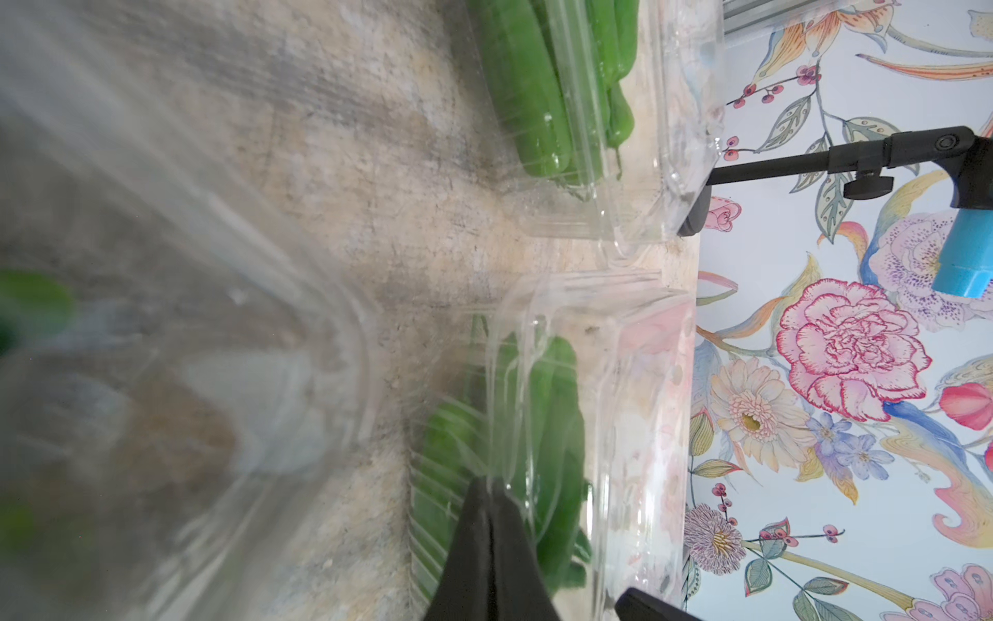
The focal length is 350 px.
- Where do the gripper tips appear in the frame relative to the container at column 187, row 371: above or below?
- below
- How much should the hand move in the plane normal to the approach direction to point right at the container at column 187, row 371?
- 73 millimetres left, then 36 millimetres up
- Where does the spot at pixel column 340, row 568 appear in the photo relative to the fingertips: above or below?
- below
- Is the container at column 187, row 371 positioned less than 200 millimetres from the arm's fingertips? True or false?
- true
